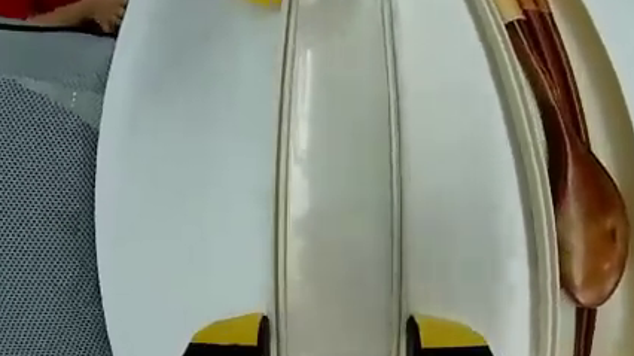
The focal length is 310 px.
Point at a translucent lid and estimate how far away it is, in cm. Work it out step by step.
Location: (338, 188)
Endpoints: (277, 204), (401, 204)
Apparent span = 401 - 277 = 124 px
Physical span ≈ 5.5 cm
Distance = focal length * physical span / apparent span = 310 * 5.5 / 124 = 13.8 cm
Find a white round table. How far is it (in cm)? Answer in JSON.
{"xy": [183, 158], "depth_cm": 16.5}
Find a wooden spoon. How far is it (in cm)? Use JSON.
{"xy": [590, 233], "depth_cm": 8.9}
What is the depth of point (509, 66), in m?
0.104
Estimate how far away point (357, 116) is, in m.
0.137
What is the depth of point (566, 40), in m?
0.105
